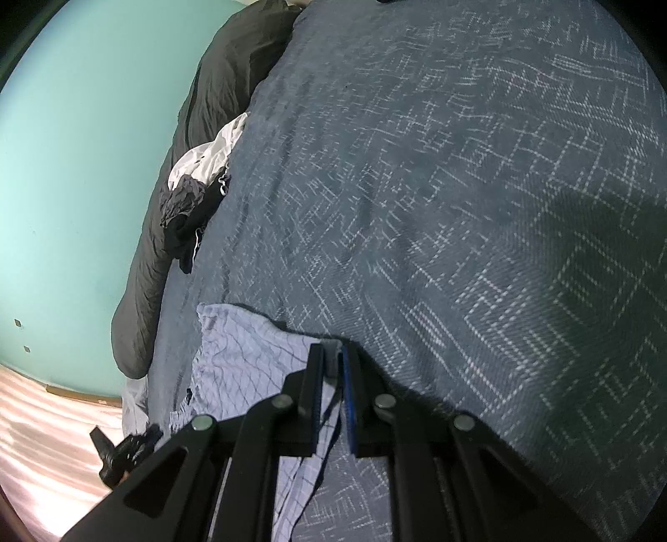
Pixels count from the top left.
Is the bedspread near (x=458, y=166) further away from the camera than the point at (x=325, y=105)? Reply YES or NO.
NO
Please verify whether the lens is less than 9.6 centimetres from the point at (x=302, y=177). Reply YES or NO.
NO
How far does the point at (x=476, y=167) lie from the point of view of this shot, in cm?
8.1 centimetres
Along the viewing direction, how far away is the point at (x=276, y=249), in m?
0.206 metres
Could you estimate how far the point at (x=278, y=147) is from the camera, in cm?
25.9 centimetres
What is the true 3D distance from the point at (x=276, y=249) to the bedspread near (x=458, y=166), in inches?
6.1 inches
